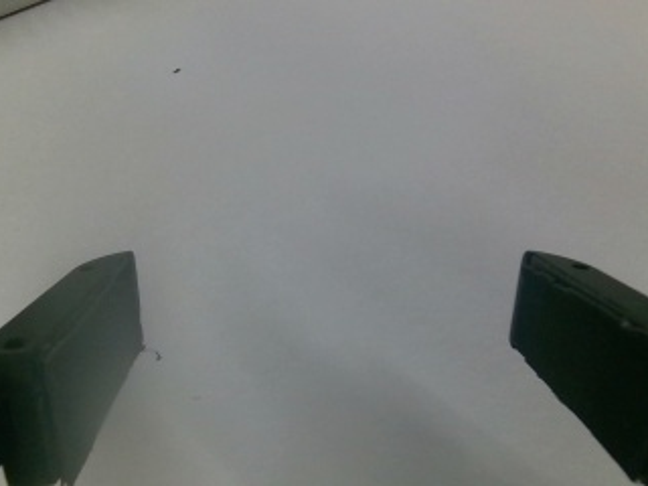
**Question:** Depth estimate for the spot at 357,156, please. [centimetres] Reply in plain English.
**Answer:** The depth is 21 centimetres.

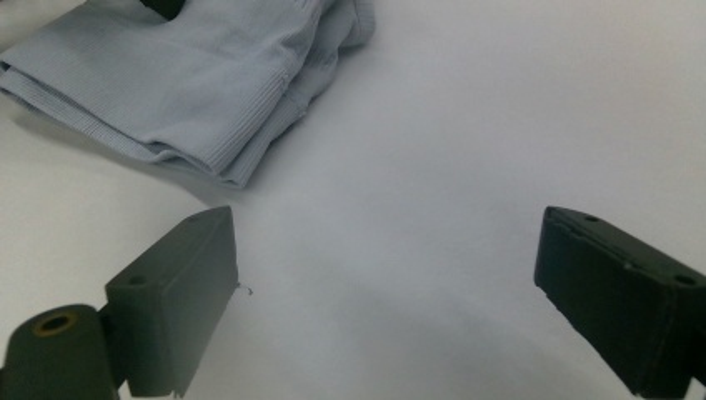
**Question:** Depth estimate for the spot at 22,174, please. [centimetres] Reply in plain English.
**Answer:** The depth is 18 centimetres.

